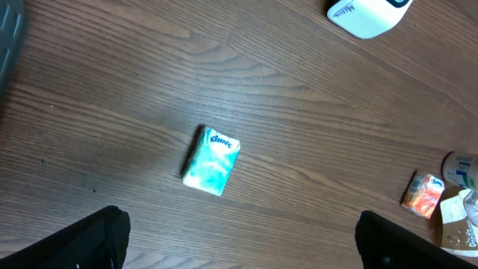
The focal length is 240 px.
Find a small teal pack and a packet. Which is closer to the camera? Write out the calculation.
Small teal pack: pixel (210, 165), depth ~ 29.6 cm
Packet: pixel (426, 190), depth ~ 43.8 cm
Depths: 29.6 < 43.8
Closer: small teal pack
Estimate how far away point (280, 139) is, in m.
0.36
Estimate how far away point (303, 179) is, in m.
0.38
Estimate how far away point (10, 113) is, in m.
0.25
